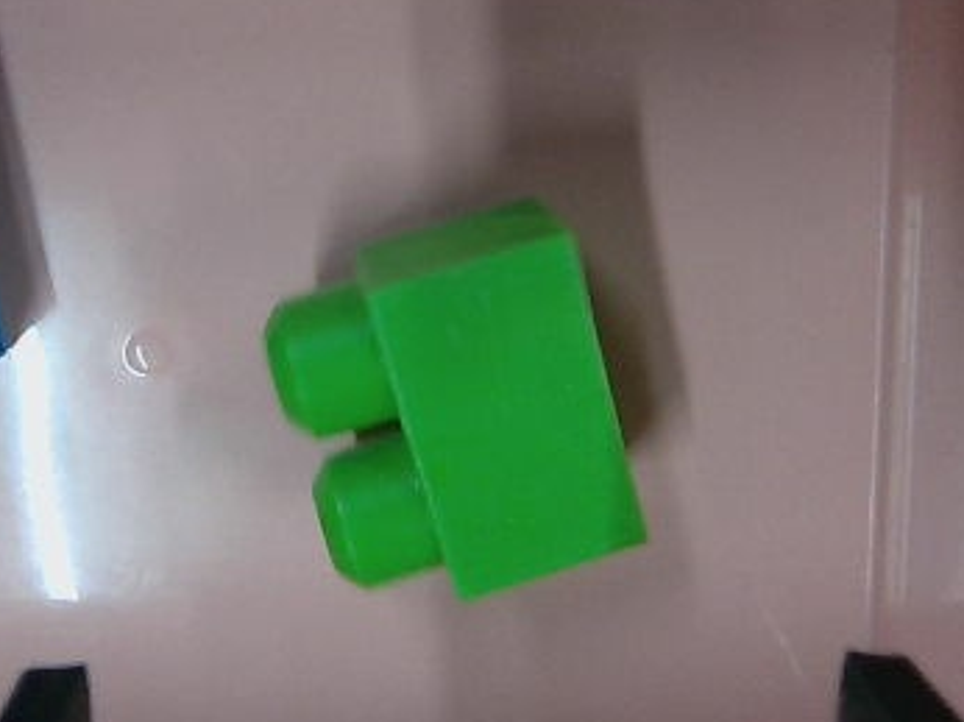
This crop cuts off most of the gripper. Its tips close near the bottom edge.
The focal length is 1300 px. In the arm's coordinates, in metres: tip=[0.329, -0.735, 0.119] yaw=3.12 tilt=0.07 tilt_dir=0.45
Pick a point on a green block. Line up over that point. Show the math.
Green block: at (458, 355)
Spot straight below the gripper: (453, 478)
Gap right in the image ≈ 0.001 m
Gap up in the image ≈ 0.024 m
Image right, in the arm's axes = (cos(yaw), sin(yaw)) = (cos(3.12), sin(3.12)) = (-1.000, 0.022)
Image up, in the arm's axes = (-sin(yaw), cos(yaw)) = (-0.022, -1.000)
Move = gap right × image right + gap up × image up = 0.001 × (-1.000, 0.022) + 0.024 × (-0.022, -1.000) = (-0.002, -0.024) m
Target = tip + move = (0.329, -0.735) + (-0.002, -0.024) = (0.327, -0.759) m
Distance to move = √((-0.002)² + (-0.024)²) = 0.024 m
Already lined up (within 0.02 m)? 0.024 ≥ 0.02, so no
